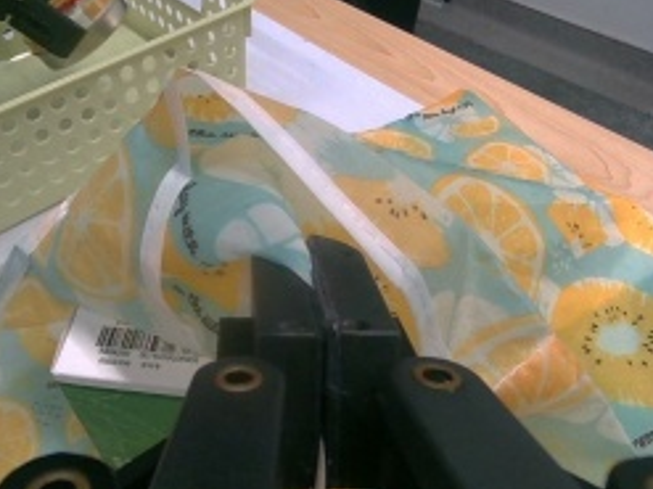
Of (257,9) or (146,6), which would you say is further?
(257,9)

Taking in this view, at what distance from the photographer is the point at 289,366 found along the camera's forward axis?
8.1 centimetres

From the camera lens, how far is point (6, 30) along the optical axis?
1.464ft

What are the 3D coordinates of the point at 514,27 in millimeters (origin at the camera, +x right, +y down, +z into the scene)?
(522, -612, 1711)

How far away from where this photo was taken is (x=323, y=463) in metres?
0.084

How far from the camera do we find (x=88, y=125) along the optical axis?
329mm

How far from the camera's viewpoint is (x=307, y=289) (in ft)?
0.315

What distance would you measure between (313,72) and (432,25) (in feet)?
4.666

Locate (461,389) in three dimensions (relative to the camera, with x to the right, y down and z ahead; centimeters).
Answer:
(1.6, 1.8, 7.2)

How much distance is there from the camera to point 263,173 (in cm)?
13.5

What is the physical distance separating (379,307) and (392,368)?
13 mm

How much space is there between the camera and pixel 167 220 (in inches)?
5.62

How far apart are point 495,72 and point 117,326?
1.572 meters

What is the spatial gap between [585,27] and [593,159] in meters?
1.362

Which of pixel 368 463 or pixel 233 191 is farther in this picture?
pixel 233 191

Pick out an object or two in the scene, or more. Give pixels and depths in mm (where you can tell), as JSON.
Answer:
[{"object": "white barcode label", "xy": [122, 344], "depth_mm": 172}, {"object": "fruit-print cloth bag", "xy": [485, 241]}]

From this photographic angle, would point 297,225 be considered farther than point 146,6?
No

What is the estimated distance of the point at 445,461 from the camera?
2.35 inches
